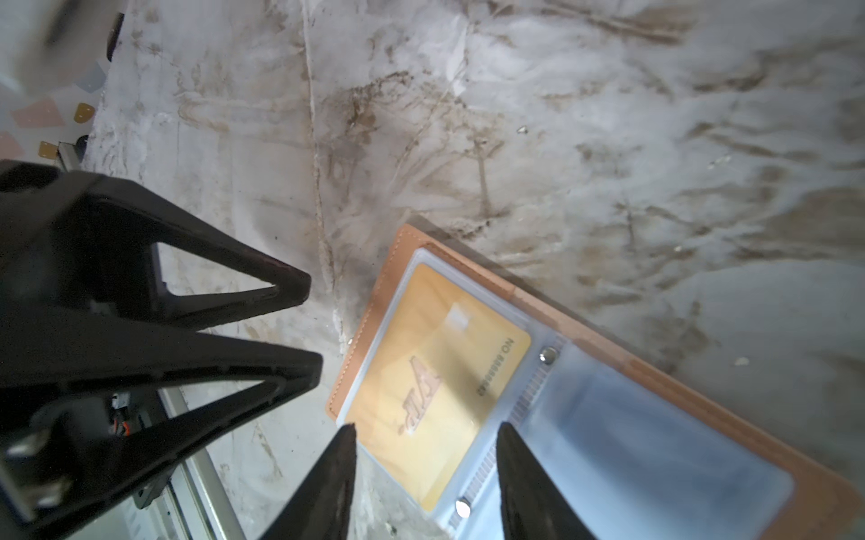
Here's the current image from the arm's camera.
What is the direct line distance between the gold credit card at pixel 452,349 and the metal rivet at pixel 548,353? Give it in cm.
3.8 centimetres.
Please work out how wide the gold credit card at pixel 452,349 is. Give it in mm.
57 millimetres.
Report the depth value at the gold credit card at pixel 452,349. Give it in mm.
129 millimetres.
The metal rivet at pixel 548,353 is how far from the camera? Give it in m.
0.117 metres.
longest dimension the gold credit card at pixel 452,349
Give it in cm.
8.7 centimetres.
